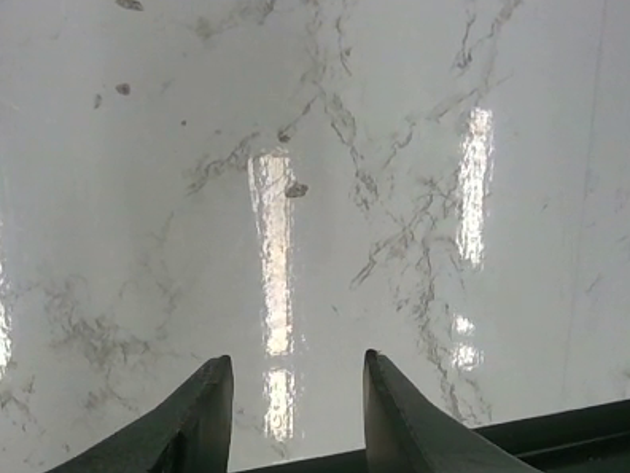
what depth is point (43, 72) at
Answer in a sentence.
The estimated depth of point (43, 72) from the camera is 246mm.
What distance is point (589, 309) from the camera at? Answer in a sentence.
The depth of point (589, 309) is 366mm.
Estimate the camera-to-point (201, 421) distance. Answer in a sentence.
The depth of point (201, 421) is 101mm.
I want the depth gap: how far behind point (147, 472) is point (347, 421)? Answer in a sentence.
In this image, point (347, 421) is behind point (147, 472) by roughly 243mm.
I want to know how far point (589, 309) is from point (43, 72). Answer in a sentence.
Point (589, 309) and point (43, 72) sit about 312mm from each other.
